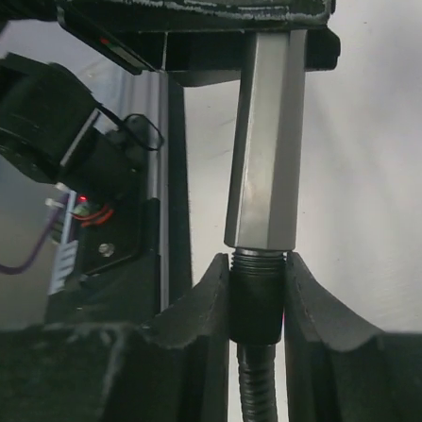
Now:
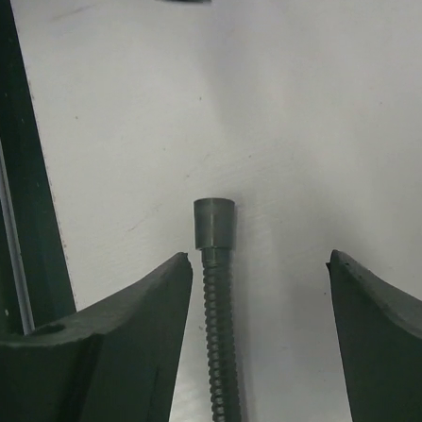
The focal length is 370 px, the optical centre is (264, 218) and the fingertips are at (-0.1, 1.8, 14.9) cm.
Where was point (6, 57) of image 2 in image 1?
[178, 184]
